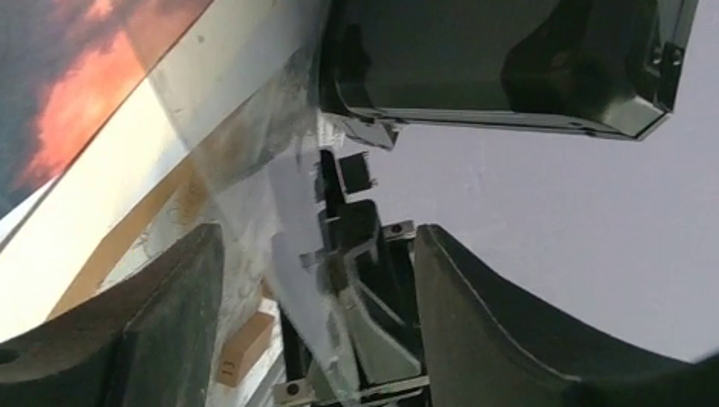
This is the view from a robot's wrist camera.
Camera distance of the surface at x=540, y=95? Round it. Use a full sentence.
The depth of the surface at x=540, y=95 is 27 centimetres.

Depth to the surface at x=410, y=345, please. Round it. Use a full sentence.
The estimated depth of the surface at x=410, y=345 from the camera is 30 centimetres.

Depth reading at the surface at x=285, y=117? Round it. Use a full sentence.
Along the camera's viewing axis, the surface at x=285, y=117 is 41 centimetres out.

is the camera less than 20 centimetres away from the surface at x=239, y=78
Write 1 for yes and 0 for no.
0

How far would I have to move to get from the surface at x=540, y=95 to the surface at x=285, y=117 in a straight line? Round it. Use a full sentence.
Taking depth into account, the surface at x=540, y=95 and the surface at x=285, y=117 are 19 centimetres apart.

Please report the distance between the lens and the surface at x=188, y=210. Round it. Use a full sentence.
Looking through the camera, the surface at x=188, y=210 is about 29 centimetres away.

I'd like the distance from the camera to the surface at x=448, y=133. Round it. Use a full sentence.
Along the camera's viewing axis, the surface at x=448, y=133 is 72 centimetres out.

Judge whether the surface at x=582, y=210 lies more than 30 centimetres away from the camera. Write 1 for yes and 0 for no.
1

